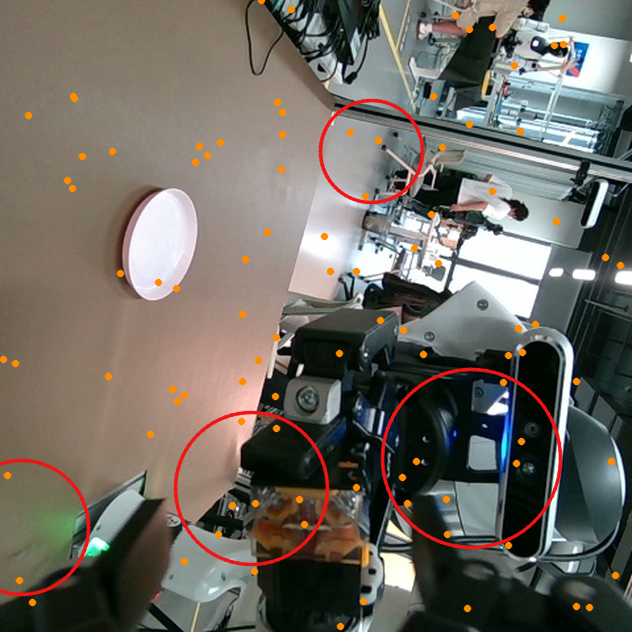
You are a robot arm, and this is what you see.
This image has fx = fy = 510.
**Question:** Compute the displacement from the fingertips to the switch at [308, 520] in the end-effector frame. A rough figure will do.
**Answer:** right: 5 mm, down: 15 mm and forward: 26 mm

